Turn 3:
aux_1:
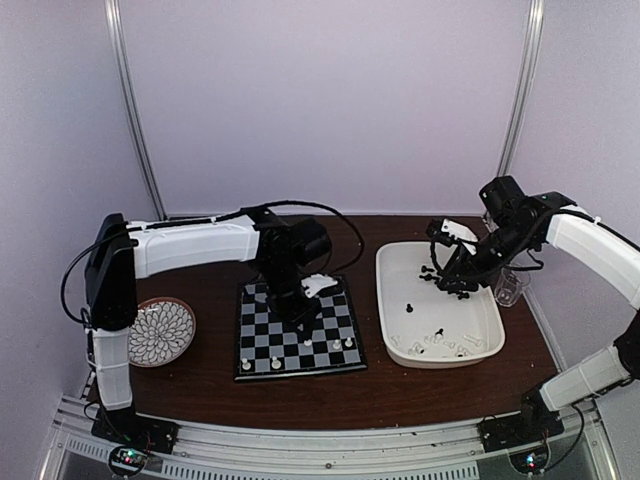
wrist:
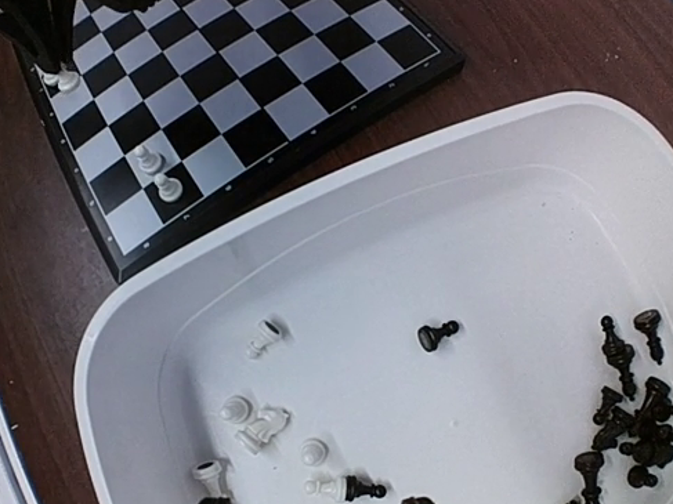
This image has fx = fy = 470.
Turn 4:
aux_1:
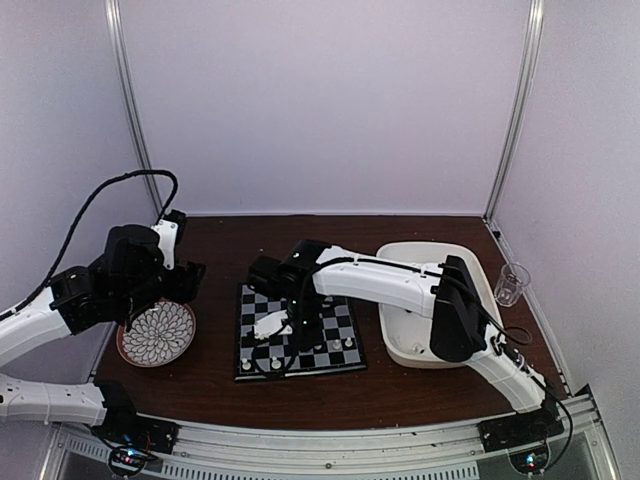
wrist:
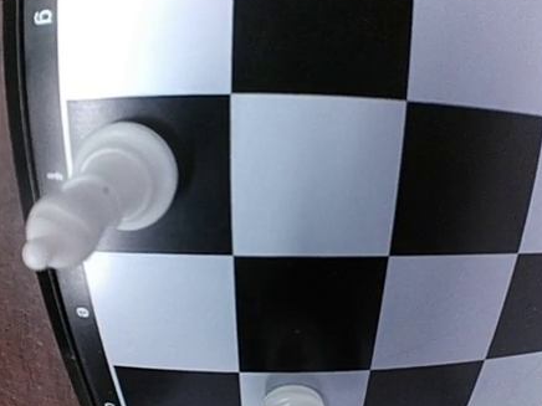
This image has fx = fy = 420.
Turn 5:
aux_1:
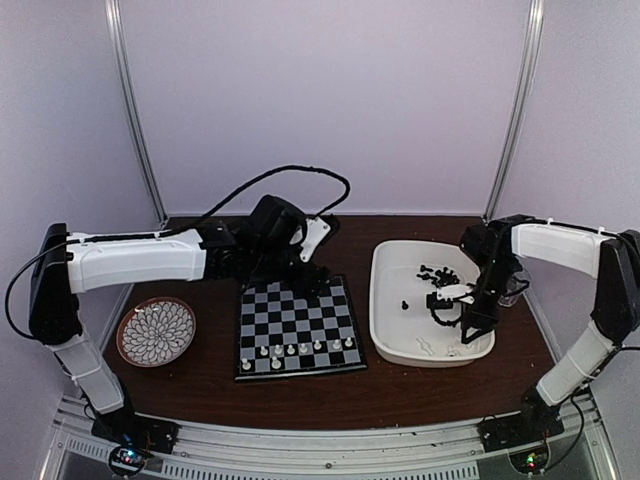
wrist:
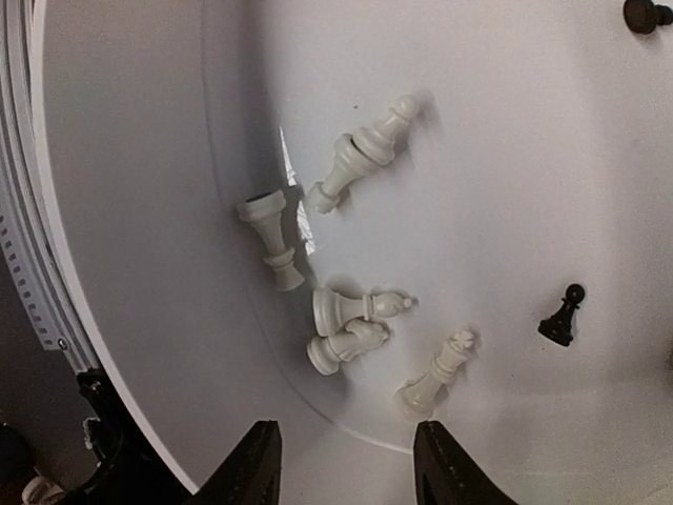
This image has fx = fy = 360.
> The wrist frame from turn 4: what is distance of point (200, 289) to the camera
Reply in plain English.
8.6 cm or so.
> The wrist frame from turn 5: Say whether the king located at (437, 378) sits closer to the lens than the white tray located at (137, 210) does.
No.
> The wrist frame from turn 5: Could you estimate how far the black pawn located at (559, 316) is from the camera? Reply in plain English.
It's 12.2 cm away.
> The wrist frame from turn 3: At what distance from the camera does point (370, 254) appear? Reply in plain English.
Approximately 28.3 cm.
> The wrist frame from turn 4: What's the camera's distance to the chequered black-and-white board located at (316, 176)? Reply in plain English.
Roughly 7.7 cm from the viewpoint.
